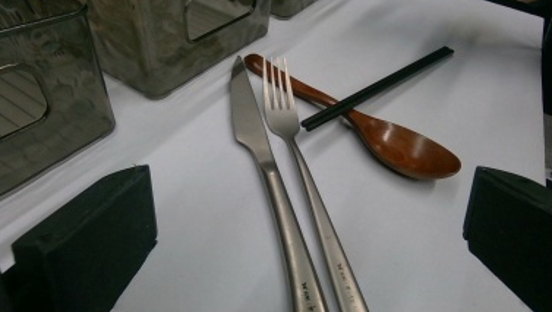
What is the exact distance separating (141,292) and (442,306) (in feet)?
0.469

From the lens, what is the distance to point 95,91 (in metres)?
0.181

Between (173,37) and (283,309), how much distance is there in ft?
0.585

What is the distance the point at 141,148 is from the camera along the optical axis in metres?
0.199

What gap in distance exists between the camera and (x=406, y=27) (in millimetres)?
367

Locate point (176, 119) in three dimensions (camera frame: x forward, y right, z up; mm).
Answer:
(220, -68, 25)

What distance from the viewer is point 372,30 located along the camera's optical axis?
35.2 centimetres

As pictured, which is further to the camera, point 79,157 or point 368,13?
point 368,13

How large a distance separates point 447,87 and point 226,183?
0.750ft

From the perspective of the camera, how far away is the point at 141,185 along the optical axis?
77 millimetres

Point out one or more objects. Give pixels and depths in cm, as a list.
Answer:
- steel knife (254,134): 21.3 cm

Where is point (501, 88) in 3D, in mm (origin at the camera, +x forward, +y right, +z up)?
(301, 218, 65)

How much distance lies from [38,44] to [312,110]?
0.555ft

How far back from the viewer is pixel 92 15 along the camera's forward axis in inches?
8.25

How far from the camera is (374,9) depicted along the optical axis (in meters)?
0.390

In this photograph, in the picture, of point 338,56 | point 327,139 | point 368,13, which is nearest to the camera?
point 327,139

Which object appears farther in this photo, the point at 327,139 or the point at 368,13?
the point at 368,13

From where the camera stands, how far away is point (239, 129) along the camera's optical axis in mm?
215
